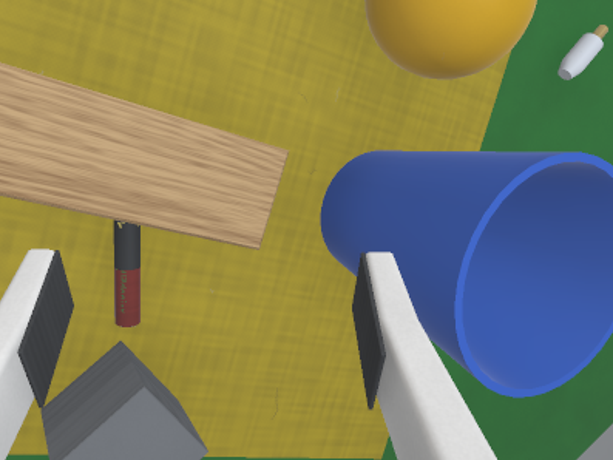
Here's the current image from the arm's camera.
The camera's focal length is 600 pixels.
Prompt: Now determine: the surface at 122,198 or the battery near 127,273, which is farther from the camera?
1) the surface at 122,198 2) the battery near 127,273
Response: 2)

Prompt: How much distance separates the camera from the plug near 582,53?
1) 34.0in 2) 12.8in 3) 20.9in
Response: 2)

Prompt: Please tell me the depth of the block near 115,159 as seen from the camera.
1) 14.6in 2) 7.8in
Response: 2)

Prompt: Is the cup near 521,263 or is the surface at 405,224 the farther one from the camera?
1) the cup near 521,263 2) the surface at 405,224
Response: 1)

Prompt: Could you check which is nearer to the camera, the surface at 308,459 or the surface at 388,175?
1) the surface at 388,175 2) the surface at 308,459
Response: 1)

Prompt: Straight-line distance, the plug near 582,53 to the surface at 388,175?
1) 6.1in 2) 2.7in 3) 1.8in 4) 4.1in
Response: 1)

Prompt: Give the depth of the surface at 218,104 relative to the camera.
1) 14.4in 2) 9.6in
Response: 2)

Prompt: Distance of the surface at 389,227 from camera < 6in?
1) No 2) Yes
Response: 1)

